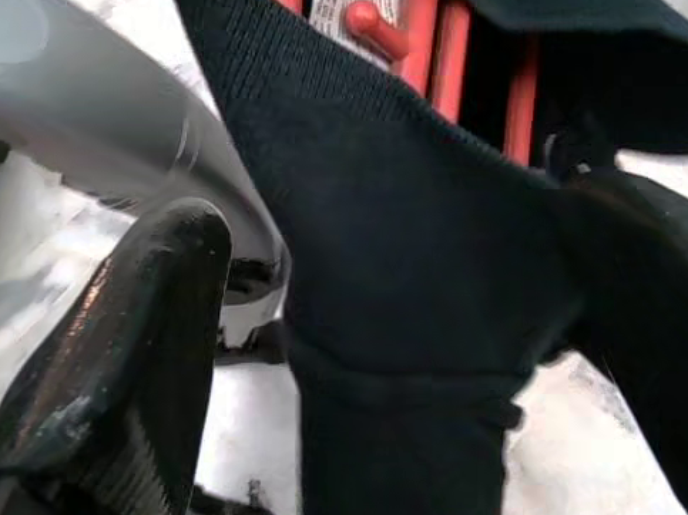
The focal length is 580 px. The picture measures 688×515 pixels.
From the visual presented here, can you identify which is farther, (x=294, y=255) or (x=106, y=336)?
(x=294, y=255)

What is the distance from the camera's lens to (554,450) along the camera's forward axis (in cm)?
77.5

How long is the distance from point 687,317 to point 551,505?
30.78 inches

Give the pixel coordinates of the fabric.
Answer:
[455,288]

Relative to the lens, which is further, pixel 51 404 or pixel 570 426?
pixel 570 426

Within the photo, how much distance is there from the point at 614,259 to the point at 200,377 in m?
0.064

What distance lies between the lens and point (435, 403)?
0.456ft

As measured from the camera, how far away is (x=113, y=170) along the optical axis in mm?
296

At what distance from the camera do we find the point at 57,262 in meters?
0.908

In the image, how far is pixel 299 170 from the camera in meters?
0.112

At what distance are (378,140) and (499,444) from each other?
90mm

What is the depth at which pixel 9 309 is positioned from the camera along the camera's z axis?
88.1cm

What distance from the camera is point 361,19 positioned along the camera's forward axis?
12.5 cm

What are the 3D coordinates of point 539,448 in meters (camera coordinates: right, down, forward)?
(0.265, 0.260, 0.776)

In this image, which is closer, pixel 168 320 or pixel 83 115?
pixel 168 320

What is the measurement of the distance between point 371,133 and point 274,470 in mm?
740

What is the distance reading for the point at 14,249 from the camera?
3.013 ft

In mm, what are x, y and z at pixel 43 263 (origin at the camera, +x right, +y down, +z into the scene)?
(-483, 10, 907)
